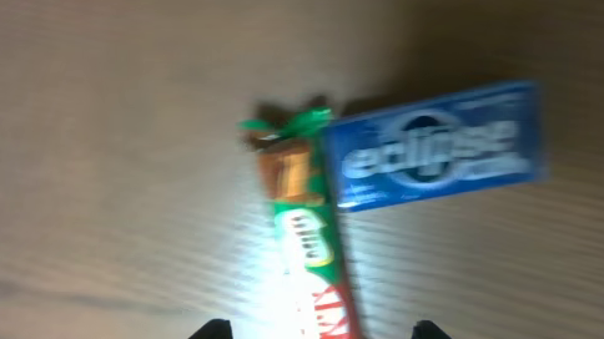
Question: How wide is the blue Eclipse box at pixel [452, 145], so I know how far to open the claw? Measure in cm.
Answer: 3.7 cm.

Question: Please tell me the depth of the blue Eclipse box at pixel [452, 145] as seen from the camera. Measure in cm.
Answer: 15.4 cm.

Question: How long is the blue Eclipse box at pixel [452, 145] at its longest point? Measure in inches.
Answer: 3.2 in.

